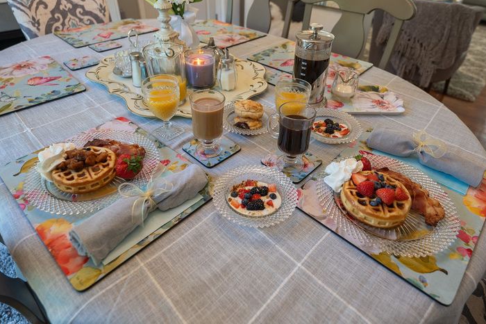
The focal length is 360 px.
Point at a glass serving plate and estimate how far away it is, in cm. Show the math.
Location: (414, 222)
Opposite edges: (319, 197), (457, 232)
Size in pixels = √((457 − 319)² + (232 − 197)²) = 142 px
Real size ≈ 24.0 cm
Distance from the camera = focal length × real size ÷ size in pixels = 360 × 24.0 ÷ 142 = 60.8 cm
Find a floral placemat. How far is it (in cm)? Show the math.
Location: (64, 224)
Opposite edges: (32, 226), (210, 197)
Size in pixels = √((210 − 32)² + (226 − 197)²) = 180 px
Real size ≈ 30.2 cm
Distance from the camera = focal length × real size ÷ size in pixels = 360 × 30.2 ÷ 180 = 60.4 cm
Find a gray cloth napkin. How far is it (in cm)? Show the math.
Location: (122, 220)
Opposite edges: (73, 246), (204, 174)
Size in pixels = √((204 − 73)² + (246 − 174)²) = 149 px
Real size ≈ 23.9 cm
Distance from the camera = focal length × real size ÷ size in pixels = 360 × 23.9 ÷ 149 = 57.7 cm
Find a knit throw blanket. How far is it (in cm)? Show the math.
Location: (429, 38)
Opposite edges: (390, 62), (478, 10)
Size in pixels = √((478 − 390)² + (62 − 10)²) = 102 px
Real size ≈ 59.8 cm
Distance from the camera = focal length × real size ÷ size in pixels = 360 × 59.8 ÷ 102 = 211.1 cm
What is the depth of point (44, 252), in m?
0.57
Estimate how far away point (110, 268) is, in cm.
54.4
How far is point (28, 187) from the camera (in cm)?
66.7
